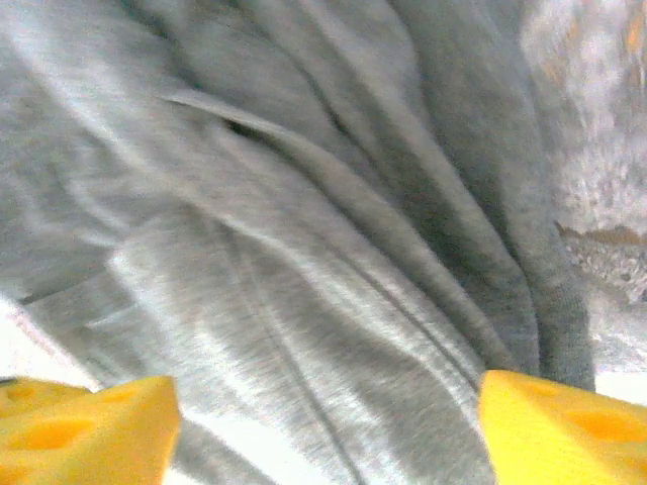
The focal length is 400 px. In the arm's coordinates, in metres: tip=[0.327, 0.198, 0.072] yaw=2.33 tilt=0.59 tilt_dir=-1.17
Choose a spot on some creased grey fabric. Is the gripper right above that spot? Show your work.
Creased grey fabric: pixel (304, 253)
Spot straight below the gripper: (380, 341)
Error right in the image ≈ -0.019 m
Error up in the image ≈ 0.028 m
Image right, in the arm's axes = (cos(yaw), sin(yaw)) = (cos(2.33), sin(2.33)) = (-0.688, 0.725)
Image up, in the arm's axes = (-sin(yaw), cos(yaw)) = (-0.725, -0.688)
Move = error right × image right + error up × image up = -0.019 × (-0.688, 0.725) + 0.028 × (-0.725, -0.688) = (-0.007, -0.033) m
Goal = tip + move = (0.327, 0.198) + (-0.007, -0.033) = (0.320, 0.165) m
Distance to move = √((-0.007)² + (-0.033)²) = 0.034 m
Lined up (within 0.02 m)? 0.034 ≥ 0.02, so no
